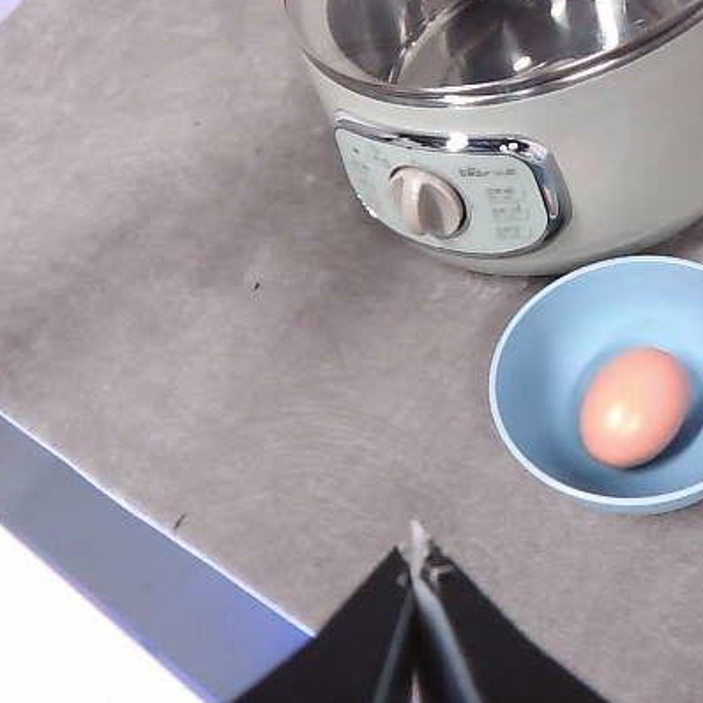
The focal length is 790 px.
- required jaw opening for the egg: 42 millimeters.
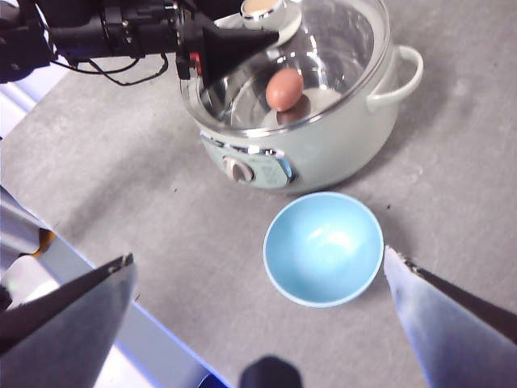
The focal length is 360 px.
- required jaw opening for the brown egg seen at 284,89: 45 millimeters.
